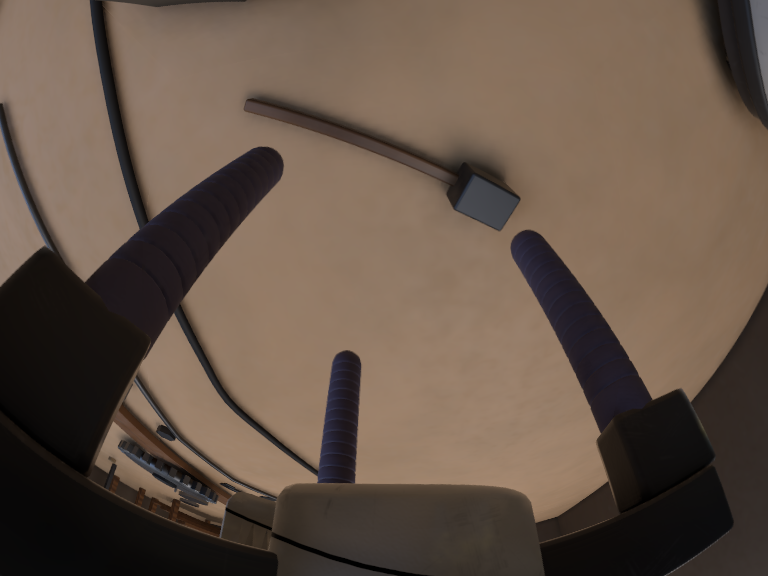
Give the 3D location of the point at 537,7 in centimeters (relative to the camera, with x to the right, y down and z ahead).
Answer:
(14.1, -25.8, 17.3)

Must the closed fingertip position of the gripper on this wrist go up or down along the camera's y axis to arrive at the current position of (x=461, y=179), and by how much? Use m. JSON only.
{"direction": "up", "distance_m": 0.088}

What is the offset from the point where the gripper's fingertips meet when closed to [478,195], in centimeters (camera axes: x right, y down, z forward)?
(8.4, -7.0, 11.4)

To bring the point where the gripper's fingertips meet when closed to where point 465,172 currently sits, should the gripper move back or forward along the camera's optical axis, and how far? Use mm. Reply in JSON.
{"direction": "forward", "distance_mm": 120}

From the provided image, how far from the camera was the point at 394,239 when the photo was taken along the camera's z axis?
33.0 centimetres

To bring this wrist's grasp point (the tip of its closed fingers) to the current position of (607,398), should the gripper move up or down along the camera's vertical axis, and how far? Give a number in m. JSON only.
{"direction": "down", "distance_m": 0.039}

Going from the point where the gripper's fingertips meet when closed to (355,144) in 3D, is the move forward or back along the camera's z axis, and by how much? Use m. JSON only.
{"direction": "forward", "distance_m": 0.114}

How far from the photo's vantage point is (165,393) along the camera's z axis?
0.552m

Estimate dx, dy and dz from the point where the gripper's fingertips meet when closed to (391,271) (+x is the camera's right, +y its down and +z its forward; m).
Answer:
(0.010, -0.008, 0.215)

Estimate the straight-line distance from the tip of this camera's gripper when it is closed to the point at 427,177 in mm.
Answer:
181

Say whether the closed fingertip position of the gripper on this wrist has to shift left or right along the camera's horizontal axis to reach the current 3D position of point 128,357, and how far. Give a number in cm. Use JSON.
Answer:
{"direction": "left", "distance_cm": 3.4}

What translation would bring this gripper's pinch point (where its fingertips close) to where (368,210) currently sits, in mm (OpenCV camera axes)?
(-15, -68, 169)

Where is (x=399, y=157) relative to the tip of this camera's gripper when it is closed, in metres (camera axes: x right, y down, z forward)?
(0.015, -0.107, 0.121)

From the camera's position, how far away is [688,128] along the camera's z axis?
0.215 meters

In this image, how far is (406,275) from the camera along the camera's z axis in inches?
14.13

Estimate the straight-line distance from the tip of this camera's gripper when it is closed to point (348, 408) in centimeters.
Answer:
7.2

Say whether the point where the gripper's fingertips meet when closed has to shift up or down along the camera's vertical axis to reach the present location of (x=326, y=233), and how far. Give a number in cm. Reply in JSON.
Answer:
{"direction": "up", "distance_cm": 4.7}

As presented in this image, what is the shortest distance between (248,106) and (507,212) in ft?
0.845
